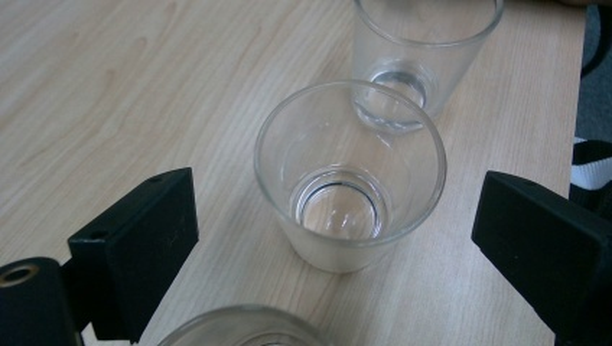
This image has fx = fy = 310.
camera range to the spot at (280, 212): 11.1 centimetres
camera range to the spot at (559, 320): 6.8 centimetres
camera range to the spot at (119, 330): 6.4 centimetres
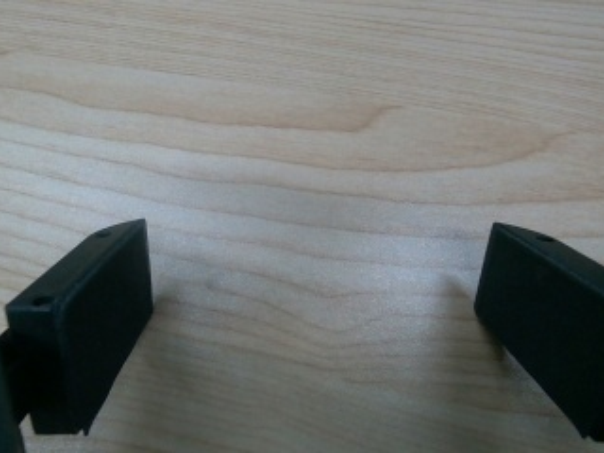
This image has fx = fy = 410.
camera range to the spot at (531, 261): 7.7 centimetres
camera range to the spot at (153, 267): 10.4 centimetres
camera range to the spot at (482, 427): 9.2 centimetres
